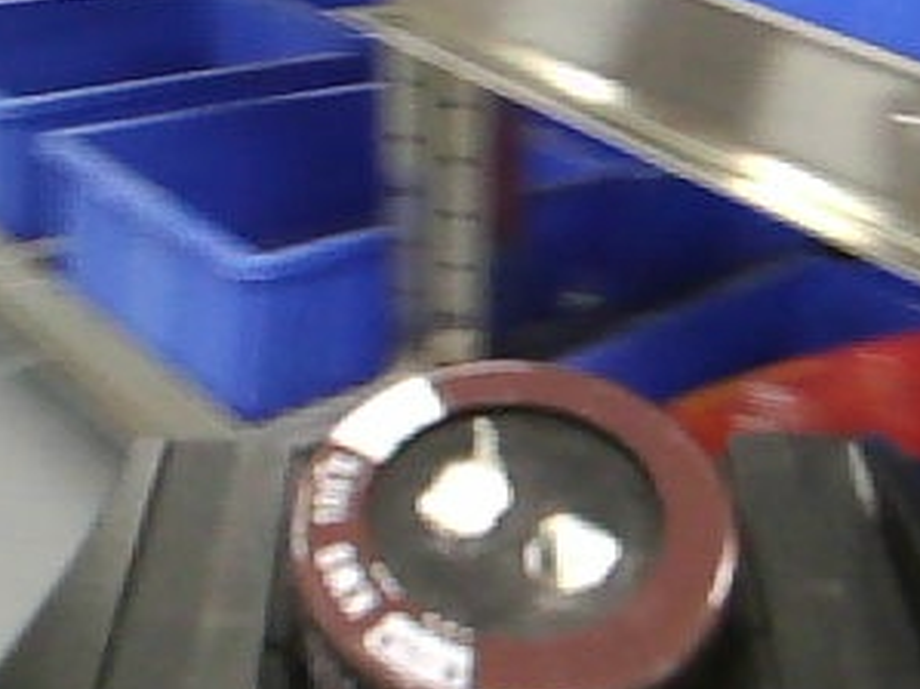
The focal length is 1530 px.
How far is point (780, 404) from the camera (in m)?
1.29
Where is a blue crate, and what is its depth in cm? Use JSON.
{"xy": [204, 183], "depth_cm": 166.3}
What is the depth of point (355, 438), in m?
0.11
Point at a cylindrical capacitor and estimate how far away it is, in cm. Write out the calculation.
Location: (512, 539)
Opposite edges: (306, 642), (712, 642)
Size in pixels = 712 - 306 = 406 px
Actual size ~ 2.6 cm
Distance = focal length * actual size / size in pixels = 1530 * 2.6 / 406 = 9.8 cm
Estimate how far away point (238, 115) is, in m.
1.68
